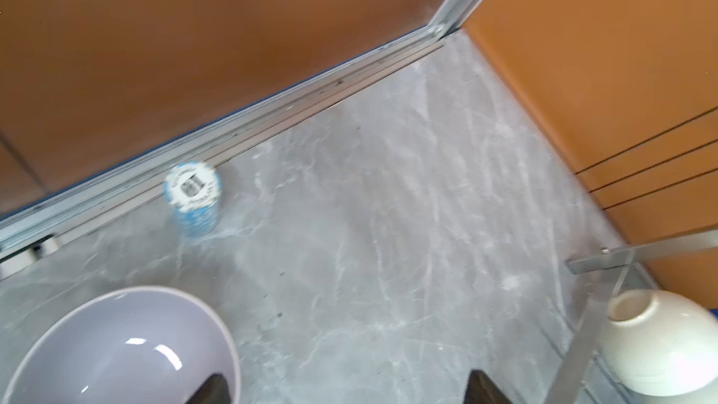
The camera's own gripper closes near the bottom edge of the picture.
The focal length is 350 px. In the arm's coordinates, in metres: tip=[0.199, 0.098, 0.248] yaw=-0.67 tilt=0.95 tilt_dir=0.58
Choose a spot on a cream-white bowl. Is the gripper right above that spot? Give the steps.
Cream-white bowl: at (666, 342)
Going straight down, the gripper lands at: (235, 369)
Offset right in the image: about 0.397 m
Offset up in the image: about 0.020 m
Image right, in the arm's axes = (cos(yaw), sin(yaw)) = (cos(-0.67), sin(-0.67)) = (0.784, -0.621)
Image up, in the arm's axes = (-sin(yaw), cos(yaw)) = (0.621, 0.784)
Move = offset right * image right + offset up * image up = 0.397 * (0.784, -0.621) + 0.020 * (0.621, 0.784) = (0.324, -0.231) m
Goal = tip + move = (0.199, 0.098) + (0.324, -0.231) = (0.523, -0.133) m
Distance to move = sqrt(0.324^2 + (-0.231)^2) = 0.398 m
Lined up (within 0.02 m)? 0.398 >= 0.02, so no
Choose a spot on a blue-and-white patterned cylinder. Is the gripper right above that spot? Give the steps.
Blue-and-white patterned cylinder: at (191, 180)
Going straight down, the gripper lands at: (235, 369)
Offset right in the image: about -0.056 m
Offset up in the image: about 0.124 m
Image right, in the arm's axes = (cos(yaw), sin(yaw)) = (cos(-0.67), sin(-0.67)) = (0.784, -0.621)
Image up, in the arm's axes = (-sin(yaw), cos(yaw)) = (0.621, 0.784)
Move = offset right * image right + offset up * image up = -0.056 * (0.784, -0.621) + 0.124 * (0.621, 0.784) = (0.033, 0.132) m
Goal = tip + move = (0.199, 0.098) + (0.033, 0.132) = (0.232, 0.230) m
Distance to move = sqrt(0.033^2 + 0.132^2) = 0.136 m
Lined up (within 0.02 m)? 0.136 >= 0.02, so no
